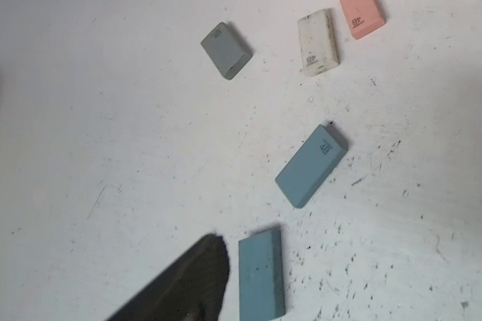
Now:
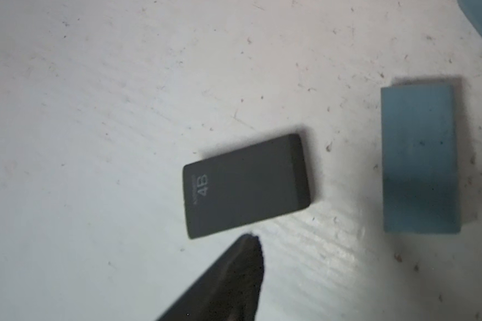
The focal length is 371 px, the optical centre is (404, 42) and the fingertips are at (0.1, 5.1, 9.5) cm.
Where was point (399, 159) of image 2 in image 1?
[247, 281]
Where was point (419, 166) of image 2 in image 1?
[256, 283]
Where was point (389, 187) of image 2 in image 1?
[242, 300]
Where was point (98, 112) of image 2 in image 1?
[89, 297]
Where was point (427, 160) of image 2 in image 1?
[260, 278]
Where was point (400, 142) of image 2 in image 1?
[247, 271]
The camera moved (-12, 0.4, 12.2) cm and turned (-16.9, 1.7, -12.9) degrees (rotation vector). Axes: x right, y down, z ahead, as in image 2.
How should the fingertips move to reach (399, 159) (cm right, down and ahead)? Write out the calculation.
Same point in image 1: (247, 281)
Lens distortion: small
With the camera's turn undone = (247, 281) rotated by (16.9, -1.7, 12.9) degrees = (220, 114)
Disparity in x = 220 - 399 = -179 px
Pixels from centre = 220 - 404 = -184 px
Depth = (focal length * move right - pixels from centre * move ahead) / disparity = (371 * (-12) - (-184) * 12.2) / (-179) = (-4452 - (-2244.8)) / (-179) = -2207.2 / (-179) = 12.3 cm
Right of the camera ≈ -0.2 cm
Down from the camera ≈ 3.6 cm
From the fingertips = (right, down, depth) - fingertips = (-0.2, 3.6, 12.3) - (0.1, 5.1, 9.5) = (-0.3, -1.5, 2.8) cm
Would the fingertips close on that exact spot? no
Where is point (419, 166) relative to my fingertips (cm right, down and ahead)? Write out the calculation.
Same point in image 1: (256, 283)
Lens distortion: small
With the camera's turn undone = (256, 283) rotated by (16.9, -1.7, 12.9) degrees = (228, 118)
Disparity in x = 228 - 419 = -191 px
Pixels from centre = 228 - 404 = -176 px
Depth = (focal length * move right - pixels from centre * move ahead) / disparity = (371 * (-12) - (-176) * 12.2) / (-191) = (-4452 - (-2147.2)) / (-191) = -2304.8 / (-191) = 12.1 cm
Right of the camera ≈ 0.5 cm
Down from the camera ≈ 3.8 cm
From the fingertips = (right, down, depth) - fingertips = (0.5, 3.8, 12.1) - (0.1, 5.1, 9.5) = (0.4, -1.3, 2.6) cm
Would the fingertips close on that exact spot? no
